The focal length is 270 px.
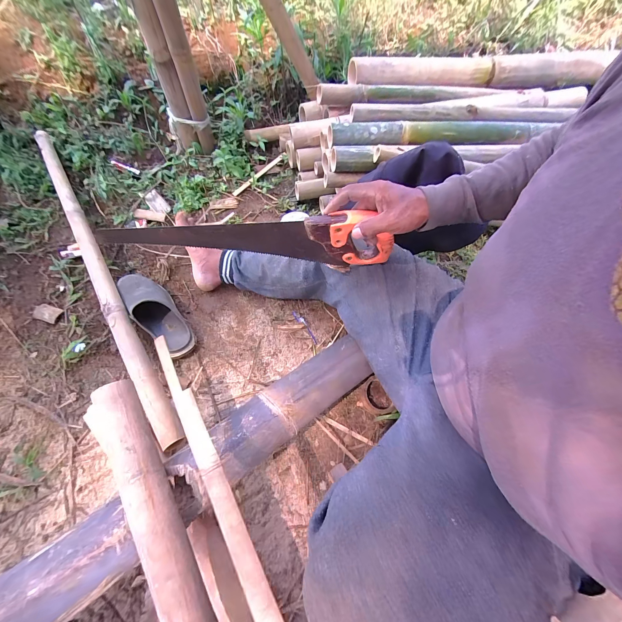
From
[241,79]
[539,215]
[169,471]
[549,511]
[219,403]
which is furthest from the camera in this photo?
[241,79]

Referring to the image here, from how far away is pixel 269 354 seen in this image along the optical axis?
67.1cm

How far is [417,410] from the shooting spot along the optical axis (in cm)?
36.8

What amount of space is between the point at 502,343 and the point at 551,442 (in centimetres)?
7.9

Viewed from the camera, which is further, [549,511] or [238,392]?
[238,392]

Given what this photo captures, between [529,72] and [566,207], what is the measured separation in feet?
4.045

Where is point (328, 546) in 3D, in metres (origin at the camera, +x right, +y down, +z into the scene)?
(0.014, 0.187, 0.214)

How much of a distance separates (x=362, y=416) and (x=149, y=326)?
0.547 metres

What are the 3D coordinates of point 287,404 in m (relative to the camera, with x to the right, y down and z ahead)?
(-0.042, 0.165, 0.474)

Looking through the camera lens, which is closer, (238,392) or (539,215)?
(539,215)

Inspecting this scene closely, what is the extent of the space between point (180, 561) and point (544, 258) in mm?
515

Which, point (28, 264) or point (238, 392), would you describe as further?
point (28, 264)

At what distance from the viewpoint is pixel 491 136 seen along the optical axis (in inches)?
30.45

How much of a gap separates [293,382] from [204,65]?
115.9 centimetres

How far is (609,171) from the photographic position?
166 mm

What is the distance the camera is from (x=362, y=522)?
0.731ft

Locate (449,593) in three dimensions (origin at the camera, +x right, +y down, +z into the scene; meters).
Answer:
(0.097, 0.197, 0.188)

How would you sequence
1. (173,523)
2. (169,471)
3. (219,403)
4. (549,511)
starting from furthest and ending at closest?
(219,403), (169,471), (173,523), (549,511)

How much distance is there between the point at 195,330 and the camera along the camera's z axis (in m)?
0.700

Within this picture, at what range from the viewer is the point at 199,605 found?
33.3 centimetres

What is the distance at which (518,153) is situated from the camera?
1.161ft

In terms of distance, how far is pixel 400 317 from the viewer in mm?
470

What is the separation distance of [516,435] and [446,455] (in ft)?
0.374
